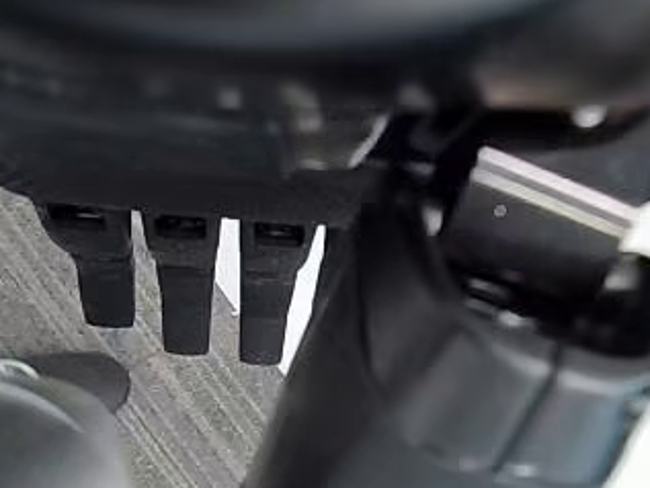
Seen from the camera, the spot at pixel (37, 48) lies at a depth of 0.049m.
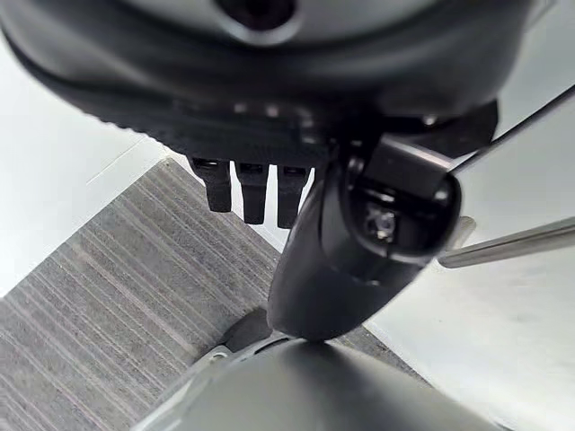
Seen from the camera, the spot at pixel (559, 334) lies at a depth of 0.167m.
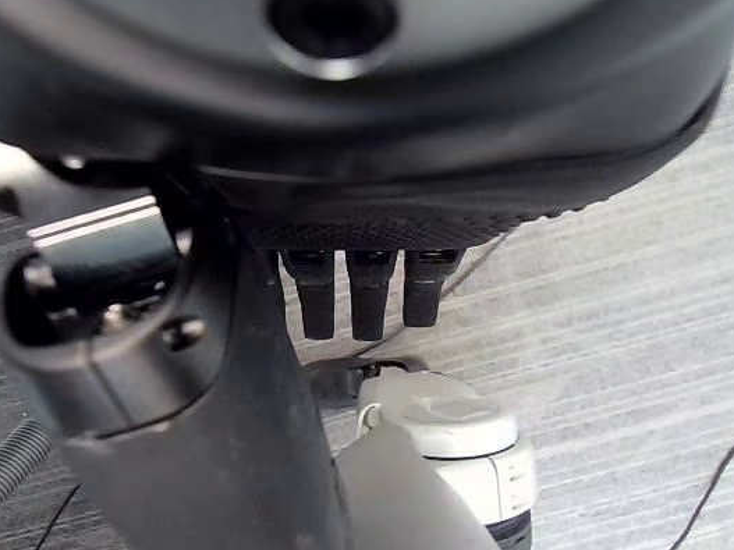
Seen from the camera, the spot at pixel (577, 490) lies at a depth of 0.617m.
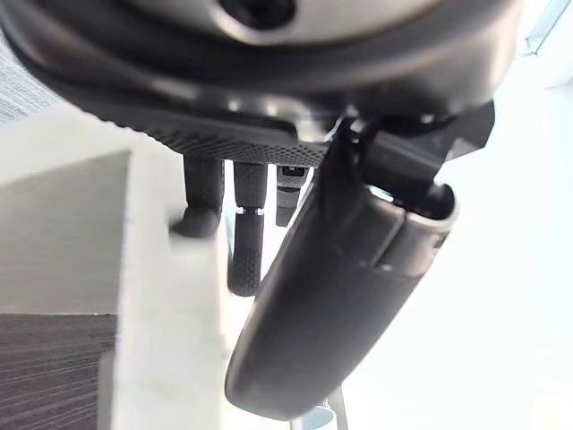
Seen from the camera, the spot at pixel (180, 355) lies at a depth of 0.100m.
